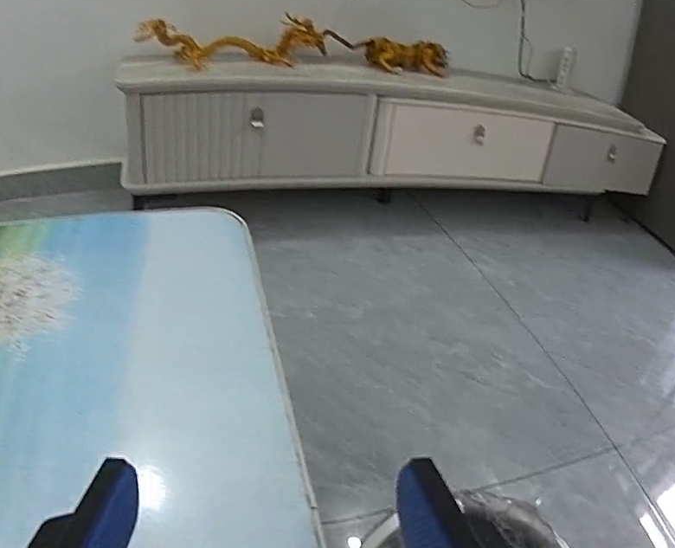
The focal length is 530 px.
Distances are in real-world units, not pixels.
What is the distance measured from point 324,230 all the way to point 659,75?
1475 millimetres

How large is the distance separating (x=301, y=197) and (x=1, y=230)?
47.20 inches

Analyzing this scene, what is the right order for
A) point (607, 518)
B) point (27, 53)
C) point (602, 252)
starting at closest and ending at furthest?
point (607, 518)
point (27, 53)
point (602, 252)

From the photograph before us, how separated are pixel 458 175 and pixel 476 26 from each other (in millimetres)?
538

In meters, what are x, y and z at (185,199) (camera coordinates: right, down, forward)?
(-0.426, -0.217, 1.460)

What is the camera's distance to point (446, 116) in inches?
55.25

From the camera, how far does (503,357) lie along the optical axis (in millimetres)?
1093

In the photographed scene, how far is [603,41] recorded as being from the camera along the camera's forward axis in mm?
1736

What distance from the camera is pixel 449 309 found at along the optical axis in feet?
3.980

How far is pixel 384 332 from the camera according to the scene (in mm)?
1113

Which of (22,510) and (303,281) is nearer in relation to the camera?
(22,510)

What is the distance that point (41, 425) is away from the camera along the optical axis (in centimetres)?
25.3

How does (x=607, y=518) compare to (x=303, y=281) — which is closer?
(x=607, y=518)

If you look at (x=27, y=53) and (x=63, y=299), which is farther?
(x=27, y=53)

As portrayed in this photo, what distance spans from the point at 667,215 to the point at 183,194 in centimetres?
172.1

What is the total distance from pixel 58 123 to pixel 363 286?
99.4 cm

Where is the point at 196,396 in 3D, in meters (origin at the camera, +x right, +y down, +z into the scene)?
(-0.080, 0.070, 0.290)

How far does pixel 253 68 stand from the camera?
4.168 ft

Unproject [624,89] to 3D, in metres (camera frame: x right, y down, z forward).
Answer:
(1.188, -0.771, 1.862)

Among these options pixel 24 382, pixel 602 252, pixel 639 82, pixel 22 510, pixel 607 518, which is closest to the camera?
pixel 22 510

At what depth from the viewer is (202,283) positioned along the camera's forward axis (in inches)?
14.94

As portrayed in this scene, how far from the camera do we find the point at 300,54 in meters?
1.407

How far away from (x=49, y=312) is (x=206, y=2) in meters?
1.255
